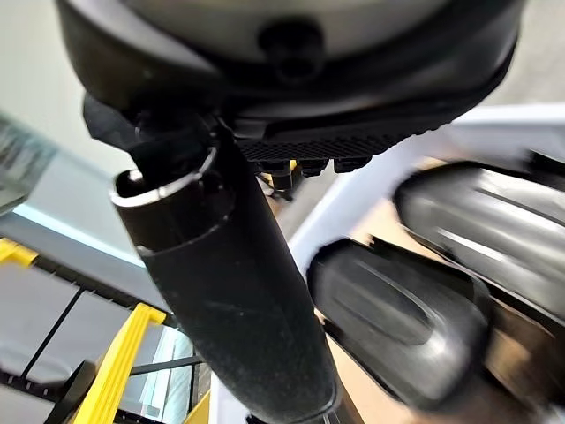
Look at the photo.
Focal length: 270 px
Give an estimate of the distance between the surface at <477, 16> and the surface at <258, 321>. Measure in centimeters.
Best guess: 7.5 centimeters.

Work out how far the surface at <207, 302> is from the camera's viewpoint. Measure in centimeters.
It's roughly 6.4 centimeters from the lens.

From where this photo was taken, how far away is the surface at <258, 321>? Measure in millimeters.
I'd estimate 68 millimeters.

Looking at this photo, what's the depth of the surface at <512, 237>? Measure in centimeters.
23.2 centimeters or so.

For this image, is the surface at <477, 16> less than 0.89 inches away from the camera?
Nope

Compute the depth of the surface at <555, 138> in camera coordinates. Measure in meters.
It's roughly 0.209 meters from the lens.

